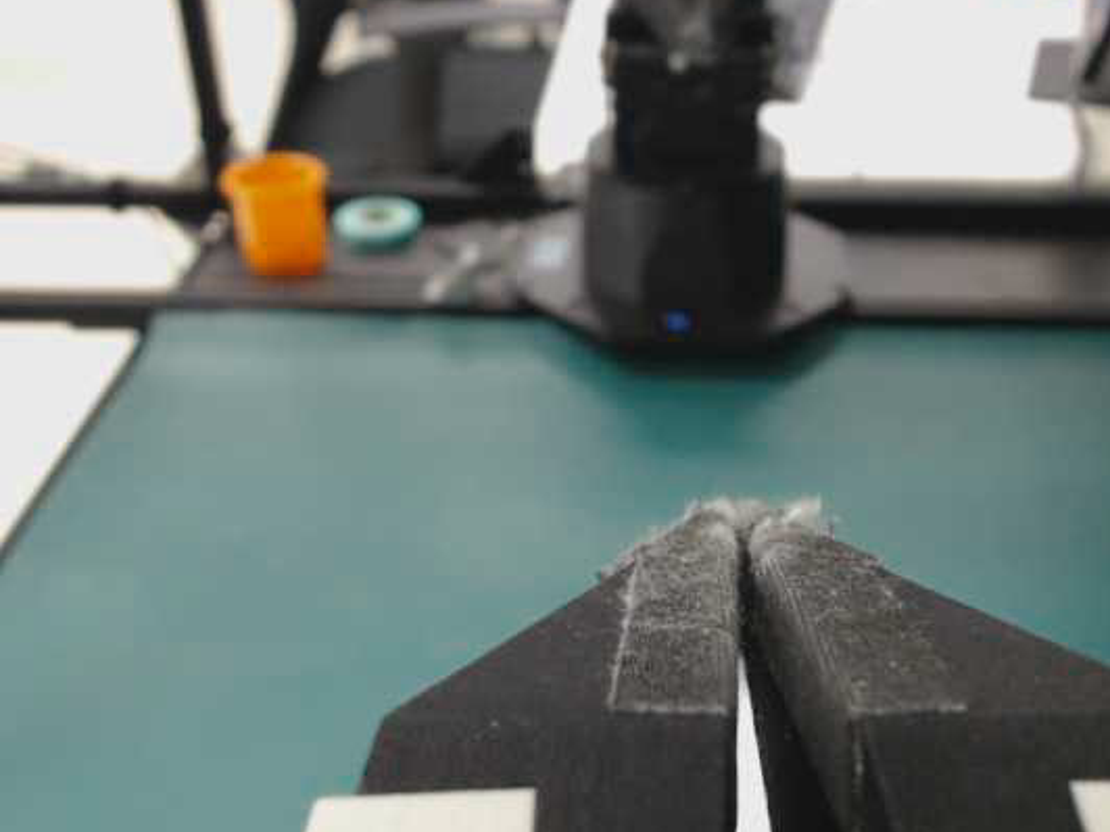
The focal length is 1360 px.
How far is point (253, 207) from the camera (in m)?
0.833
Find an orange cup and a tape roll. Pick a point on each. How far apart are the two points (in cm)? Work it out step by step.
Orange cup: at (280, 211), depth ~ 83.5 cm
Tape roll: at (378, 222), depth ~ 91.1 cm
Difference in the image plane ~ 4.6 cm
Depth difference = 91.1 - 83.5 = 7.6 cm
Straight-line distance = sqrt(difference in the image plane**2 + depth difference**2) = sqrt(4.6**2 + 7.6**2) = 8.9 cm
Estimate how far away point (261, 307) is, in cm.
82.6
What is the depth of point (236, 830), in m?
0.485
